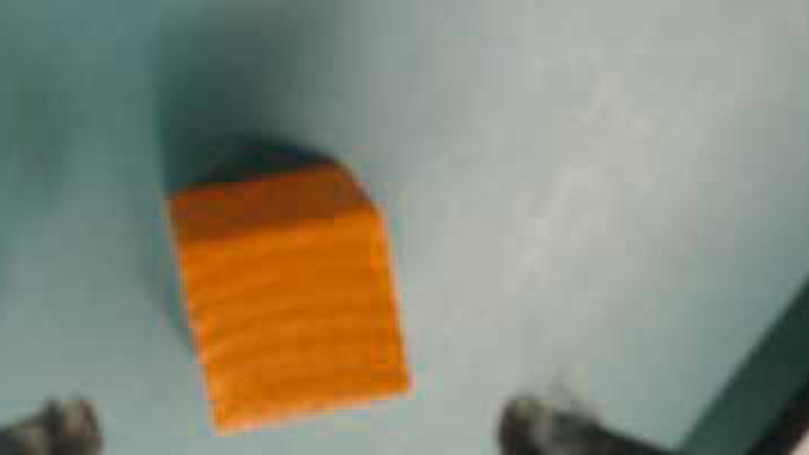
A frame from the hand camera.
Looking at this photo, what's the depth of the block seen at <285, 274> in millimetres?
179
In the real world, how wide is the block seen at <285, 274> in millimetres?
25
